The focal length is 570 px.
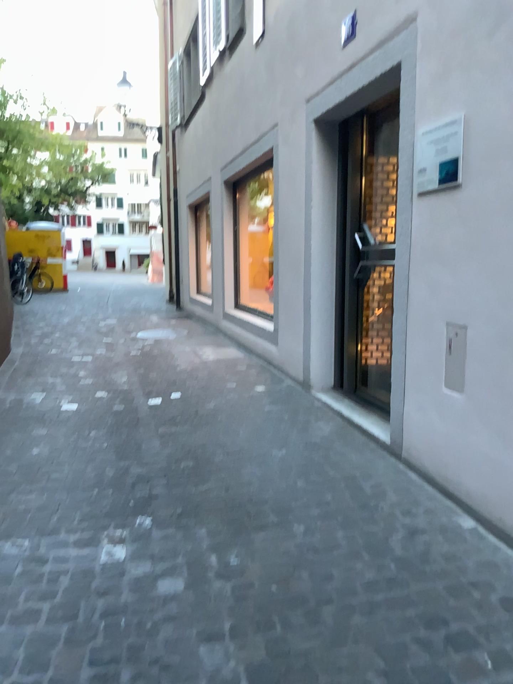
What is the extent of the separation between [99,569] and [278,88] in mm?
3953

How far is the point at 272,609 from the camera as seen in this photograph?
1.96 meters

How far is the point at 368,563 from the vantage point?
2.21m

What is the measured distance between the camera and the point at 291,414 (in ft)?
13.4

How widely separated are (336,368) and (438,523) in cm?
198

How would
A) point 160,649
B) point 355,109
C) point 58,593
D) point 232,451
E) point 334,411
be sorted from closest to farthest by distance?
1. point 160,649
2. point 58,593
3. point 232,451
4. point 355,109
5. point 334,411

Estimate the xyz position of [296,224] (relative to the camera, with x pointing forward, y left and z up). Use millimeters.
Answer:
(4484, -325, 867)

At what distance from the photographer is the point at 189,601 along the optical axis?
79.4 inches

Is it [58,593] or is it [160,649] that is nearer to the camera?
[160,649]

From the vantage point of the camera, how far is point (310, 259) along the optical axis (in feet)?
14.4

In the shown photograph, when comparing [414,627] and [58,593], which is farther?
[58,593]

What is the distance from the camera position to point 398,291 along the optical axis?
290 cm

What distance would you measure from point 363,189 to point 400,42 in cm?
117

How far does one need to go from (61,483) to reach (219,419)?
1.31 meters

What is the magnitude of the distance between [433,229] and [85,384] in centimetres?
338

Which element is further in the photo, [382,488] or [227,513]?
[382,488]

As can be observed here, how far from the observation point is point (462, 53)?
7.93 ft

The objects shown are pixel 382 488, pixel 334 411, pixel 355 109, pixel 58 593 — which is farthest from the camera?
pixel 334 411

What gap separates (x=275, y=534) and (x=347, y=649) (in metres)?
0.72

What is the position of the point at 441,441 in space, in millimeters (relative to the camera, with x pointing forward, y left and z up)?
(2713, -885, -507)

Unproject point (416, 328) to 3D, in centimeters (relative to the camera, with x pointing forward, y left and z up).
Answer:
(287, -81, 3)

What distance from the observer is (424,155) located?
2.73 m

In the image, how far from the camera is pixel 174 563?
2244 millimetres
